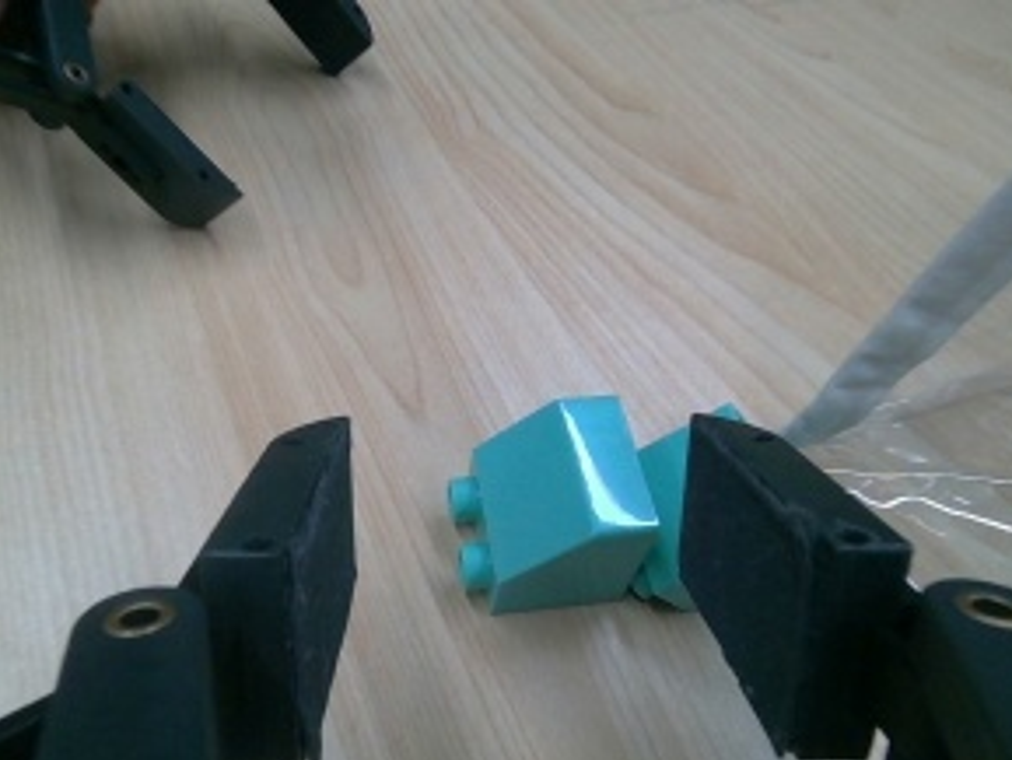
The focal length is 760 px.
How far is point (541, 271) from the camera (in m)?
0.222
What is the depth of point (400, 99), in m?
0.270
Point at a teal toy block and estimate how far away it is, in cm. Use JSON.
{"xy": [555, 502], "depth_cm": 14.4}
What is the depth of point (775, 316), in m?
0.218
